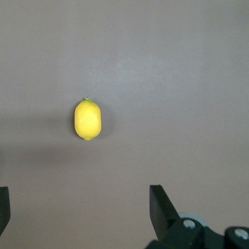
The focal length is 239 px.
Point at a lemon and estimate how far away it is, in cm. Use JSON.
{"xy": [87, 119], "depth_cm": 50.2}
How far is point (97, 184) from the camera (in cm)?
56.2
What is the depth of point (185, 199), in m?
0.57
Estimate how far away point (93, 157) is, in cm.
55.9
